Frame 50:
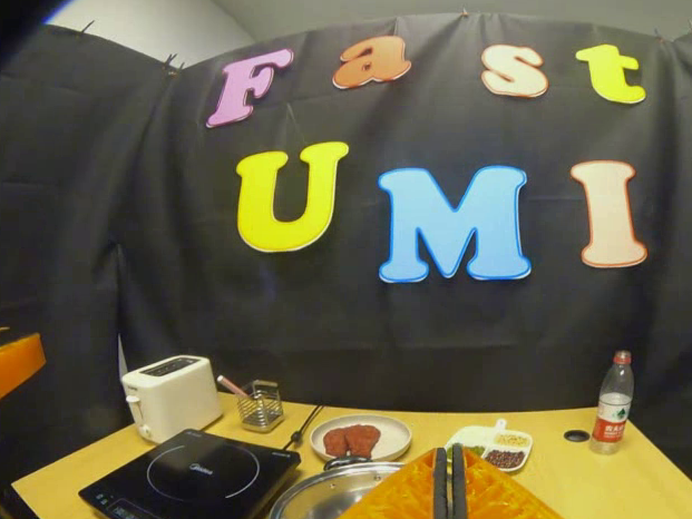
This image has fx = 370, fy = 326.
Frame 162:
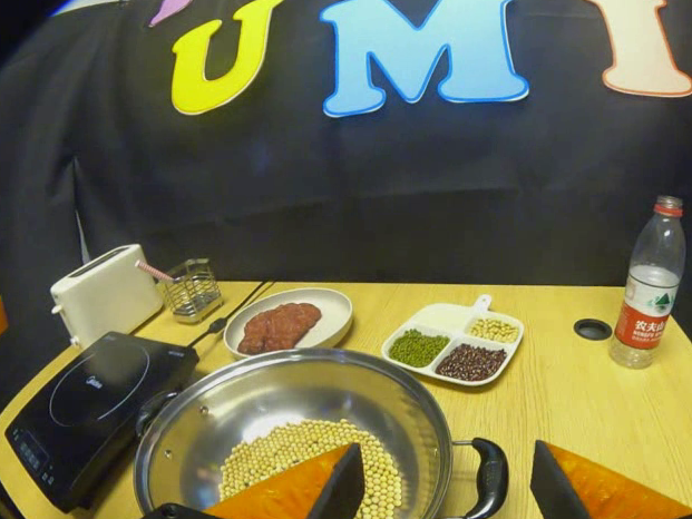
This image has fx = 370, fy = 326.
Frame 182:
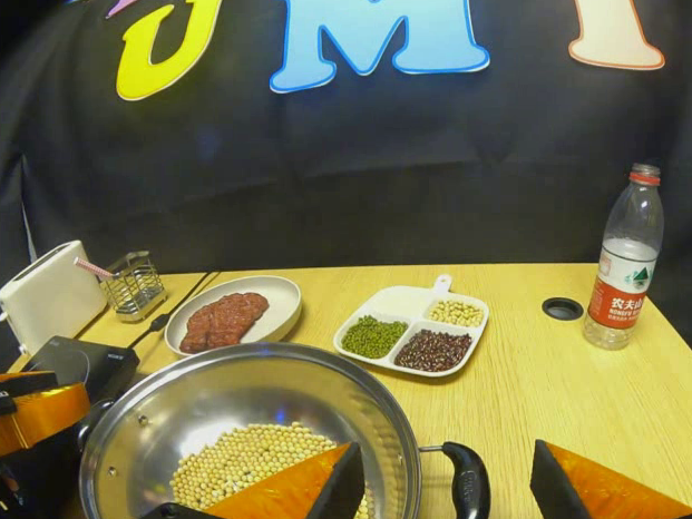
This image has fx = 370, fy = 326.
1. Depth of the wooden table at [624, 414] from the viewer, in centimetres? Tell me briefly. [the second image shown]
Looks like 24.3 cm.
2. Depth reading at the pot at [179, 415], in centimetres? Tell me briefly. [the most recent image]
29.3 cm from the camera.
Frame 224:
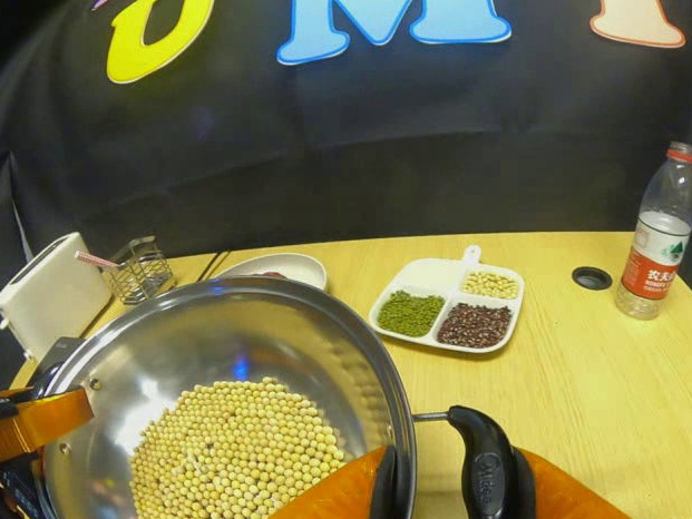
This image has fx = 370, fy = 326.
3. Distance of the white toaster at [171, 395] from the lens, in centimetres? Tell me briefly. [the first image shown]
The camera is 64.5 cm from the white toaster at [171, 395].
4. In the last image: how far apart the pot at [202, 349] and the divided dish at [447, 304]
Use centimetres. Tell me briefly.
About 26.2 cm.
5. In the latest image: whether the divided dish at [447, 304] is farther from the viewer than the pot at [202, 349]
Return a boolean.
true
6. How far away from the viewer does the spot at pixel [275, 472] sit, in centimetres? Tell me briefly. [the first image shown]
It's 47.1 cm away.
